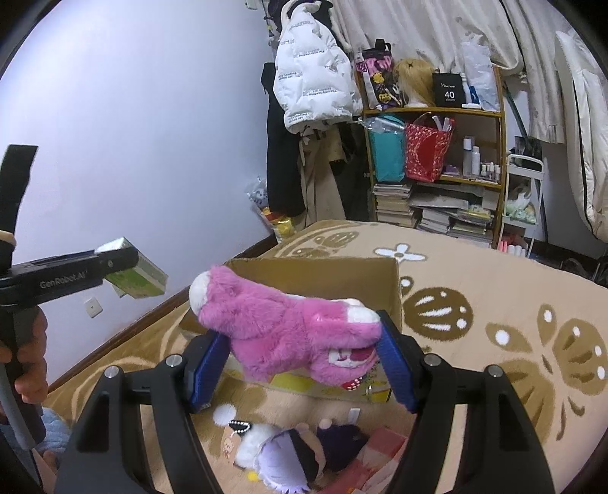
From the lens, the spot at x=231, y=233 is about 131.8 centimetres away.
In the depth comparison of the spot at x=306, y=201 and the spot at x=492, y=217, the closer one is the spot at x=492, y=217.
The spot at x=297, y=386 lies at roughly 23.7 centimetres from the camera.
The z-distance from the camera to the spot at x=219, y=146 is 112.1 centimetres.
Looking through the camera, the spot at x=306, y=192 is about 123.3 centimetres away.
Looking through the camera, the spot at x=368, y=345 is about 9.9 centimetres away.
